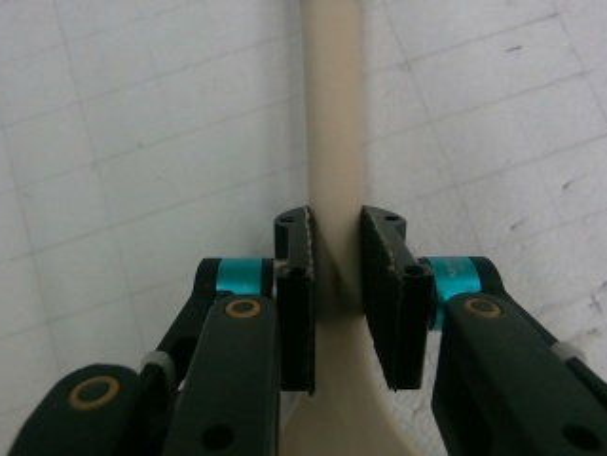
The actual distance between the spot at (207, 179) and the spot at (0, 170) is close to six centimetres.
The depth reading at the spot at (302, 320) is seven centimetres.
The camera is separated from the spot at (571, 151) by eleven centimetres.
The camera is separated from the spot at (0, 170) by eleven centimetres.
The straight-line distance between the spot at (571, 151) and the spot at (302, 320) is nine centimetres.
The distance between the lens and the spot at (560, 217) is eleven centimetres.
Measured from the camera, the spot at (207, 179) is eleven centimetres away.
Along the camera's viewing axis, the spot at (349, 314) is nine centimetres out.
